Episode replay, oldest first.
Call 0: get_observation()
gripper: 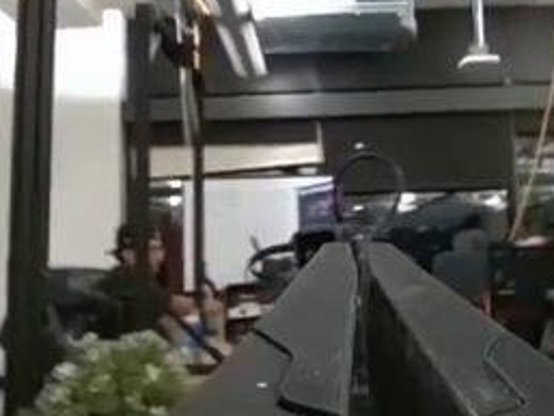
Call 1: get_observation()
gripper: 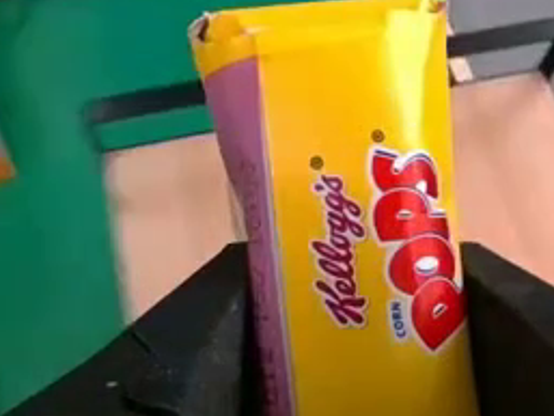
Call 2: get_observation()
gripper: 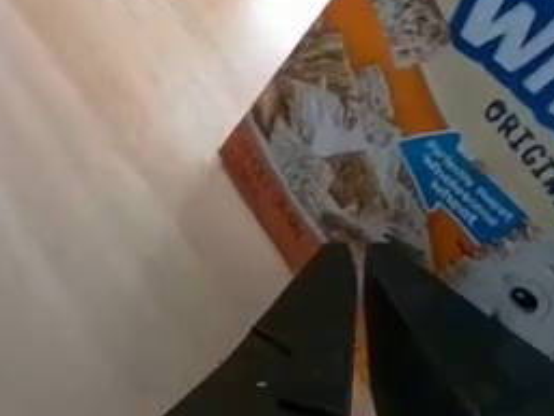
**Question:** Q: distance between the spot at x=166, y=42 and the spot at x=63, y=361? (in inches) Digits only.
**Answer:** 2.7

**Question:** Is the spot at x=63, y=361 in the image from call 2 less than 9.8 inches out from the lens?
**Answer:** yes

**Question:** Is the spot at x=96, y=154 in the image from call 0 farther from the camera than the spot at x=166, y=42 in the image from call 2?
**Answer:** yes

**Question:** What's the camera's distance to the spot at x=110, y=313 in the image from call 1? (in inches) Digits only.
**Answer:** 16.0

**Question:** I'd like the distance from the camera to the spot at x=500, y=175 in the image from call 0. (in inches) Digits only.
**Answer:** 173.5

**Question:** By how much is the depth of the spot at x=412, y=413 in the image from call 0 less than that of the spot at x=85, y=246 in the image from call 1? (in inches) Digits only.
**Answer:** 13.6

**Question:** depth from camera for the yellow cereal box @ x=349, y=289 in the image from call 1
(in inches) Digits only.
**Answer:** 3.5

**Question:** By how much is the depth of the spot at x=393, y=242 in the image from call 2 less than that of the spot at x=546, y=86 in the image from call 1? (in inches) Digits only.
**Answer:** 7.8

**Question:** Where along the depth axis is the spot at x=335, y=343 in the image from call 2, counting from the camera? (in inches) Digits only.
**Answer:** 2.9

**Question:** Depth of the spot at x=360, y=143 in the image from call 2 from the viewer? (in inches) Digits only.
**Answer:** 4.3

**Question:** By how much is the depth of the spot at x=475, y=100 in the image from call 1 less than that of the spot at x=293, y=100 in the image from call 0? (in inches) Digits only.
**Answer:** 164.7

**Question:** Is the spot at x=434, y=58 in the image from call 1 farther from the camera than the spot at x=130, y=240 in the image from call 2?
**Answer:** no

